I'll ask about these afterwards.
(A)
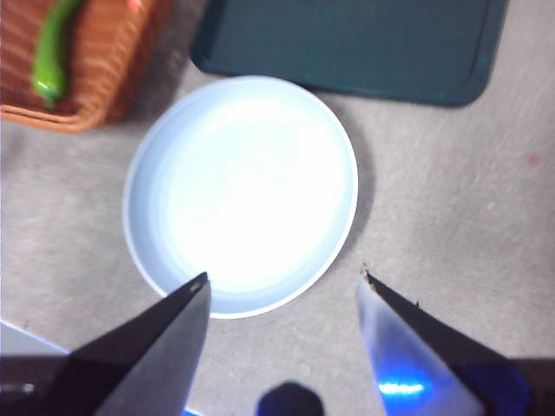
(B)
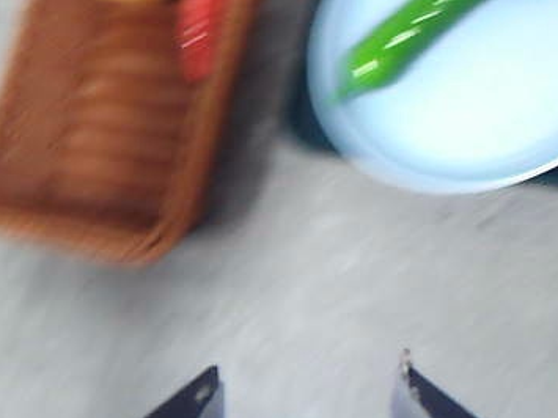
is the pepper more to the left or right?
right
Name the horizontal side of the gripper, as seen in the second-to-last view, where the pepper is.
left
